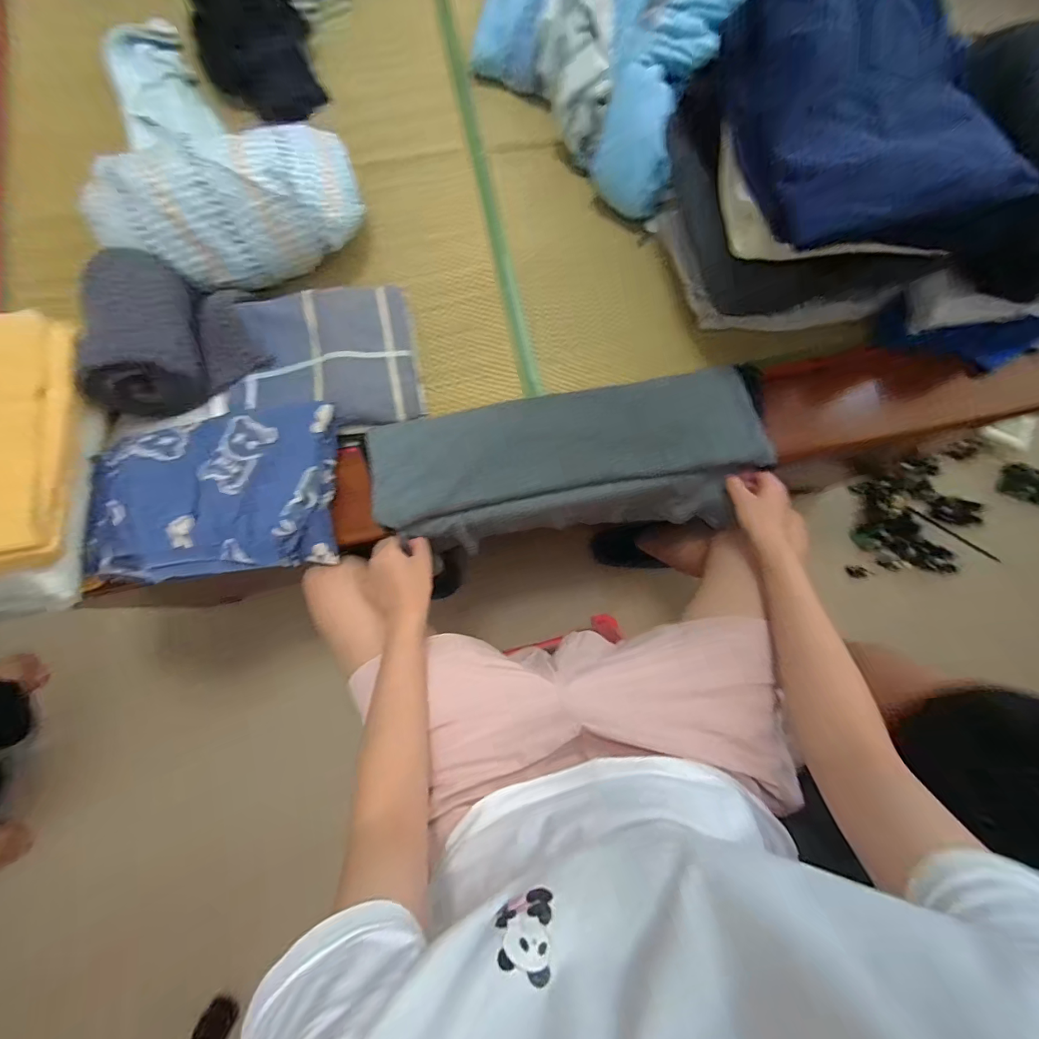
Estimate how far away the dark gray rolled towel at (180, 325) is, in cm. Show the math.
Endpoints: (78, 354), (265, 354)
Actual span ≈ 23.8 cm
Apparent span = 265 − 78 = 187 px
Focal length ≈ 450 px
Depth = focal length × actual span ÷ apparent span = 450 × 23.8 ÷ 187 = 57.3 cm
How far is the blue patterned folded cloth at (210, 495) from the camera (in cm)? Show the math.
Endpoints: (88, 511), (333, 480)
Actual span ≈ 29.4 cm
Apparent span = √((333 − 88)² + (511 − 480)²) = 247 px
Depth = focal length × actual span ÷ apparent span = 450 × 29.4 ÷ 247 = 53.6 cm
